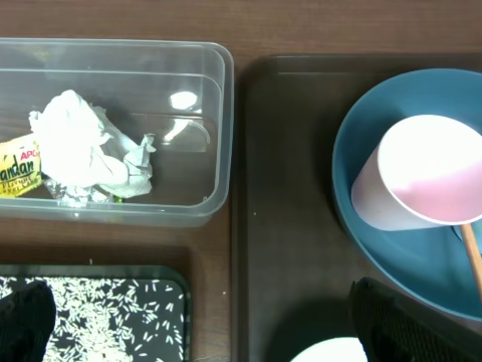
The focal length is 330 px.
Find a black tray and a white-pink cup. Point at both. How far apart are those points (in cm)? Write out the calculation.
Black tray: at (298, 260), depth ≈ 28.1 cm
White-pink cup: at (428, 185), depth ≈ 26.0 cm
Offset in the image plane ≈ 11.8 cm
Depth offset = 28.1 - 26.0 = 2.1 cm
Total distance = √(offset in the image plane² + depth offset²) = √(11.8² + 2.1²) = 12.0 cm
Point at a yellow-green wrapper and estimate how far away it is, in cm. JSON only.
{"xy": [3, 164], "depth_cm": 30.8}
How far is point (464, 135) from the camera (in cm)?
22.1
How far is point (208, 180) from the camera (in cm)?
30.9
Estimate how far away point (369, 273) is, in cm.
27.5
